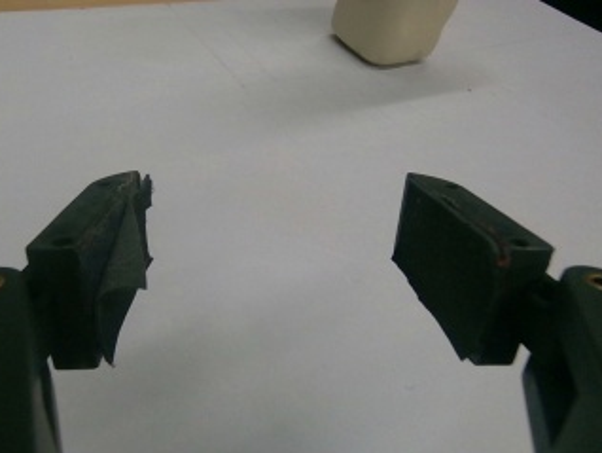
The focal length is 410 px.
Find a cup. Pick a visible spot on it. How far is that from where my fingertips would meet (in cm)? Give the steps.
Where the fingertips would meet: at (270, 210), depth ≈ 10.8 cm
Cup: at (394, 29), depth ≈ 33.6 cm
Ahead = object depth - fingertip depth = 33.6 - 10.8 = 22.8 cm
Right of the fingertips ≈ 11.2 cm
Down from the fingertips ≈ -15.8 cm
Distance = sqrt(ahead^2 + right^2 + down^2) = sqrt(22.8^2 + 11.2^2 + (-15.8)^2) = 29.9 cm
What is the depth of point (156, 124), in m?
0.267
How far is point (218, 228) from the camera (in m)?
0.216
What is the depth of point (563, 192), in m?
0.287
